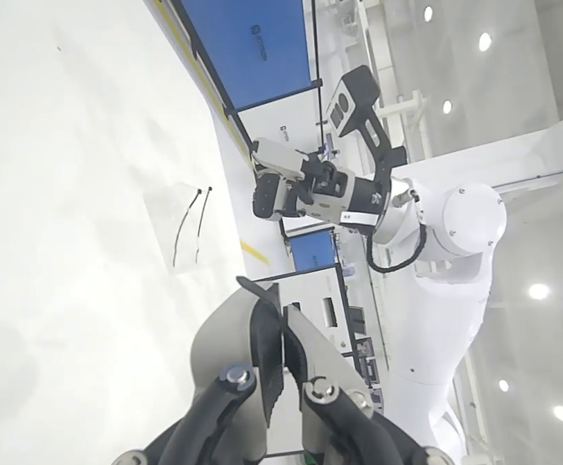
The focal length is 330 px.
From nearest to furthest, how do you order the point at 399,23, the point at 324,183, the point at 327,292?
1. the point at 324,183
2. the point at 327,292
3. the point at 399,23

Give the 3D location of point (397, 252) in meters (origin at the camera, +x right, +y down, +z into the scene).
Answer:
(0.132, 0.024, 0.355)

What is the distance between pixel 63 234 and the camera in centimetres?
23.0

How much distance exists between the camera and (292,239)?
4632 mm

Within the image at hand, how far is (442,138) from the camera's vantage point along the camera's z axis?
522.3 centimetres

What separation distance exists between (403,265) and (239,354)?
292 millimetres

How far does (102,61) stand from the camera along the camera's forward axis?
1.175 ft

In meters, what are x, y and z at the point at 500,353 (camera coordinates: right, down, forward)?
(3.302, 1.796, 4.389)

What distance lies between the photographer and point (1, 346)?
0.157 m

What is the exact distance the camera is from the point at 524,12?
395.9 cm

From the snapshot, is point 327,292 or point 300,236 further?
point 300,236

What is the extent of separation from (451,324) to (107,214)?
14.61 inches

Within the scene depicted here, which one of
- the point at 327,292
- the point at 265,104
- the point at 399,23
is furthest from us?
the point at 399,23

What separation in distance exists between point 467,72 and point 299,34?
3.208m

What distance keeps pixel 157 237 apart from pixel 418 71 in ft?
20.851

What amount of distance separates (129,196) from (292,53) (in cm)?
290.9

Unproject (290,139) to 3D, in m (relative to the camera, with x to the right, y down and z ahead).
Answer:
(0.102, -1.013, 3.879)

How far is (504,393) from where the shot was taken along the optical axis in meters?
4.266

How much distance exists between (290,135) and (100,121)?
3622 millimetres

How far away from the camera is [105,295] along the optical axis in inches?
9.73

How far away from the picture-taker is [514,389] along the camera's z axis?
13.450ft

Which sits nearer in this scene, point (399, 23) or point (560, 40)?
point (560, 40)

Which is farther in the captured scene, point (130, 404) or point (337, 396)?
point (130, 404)
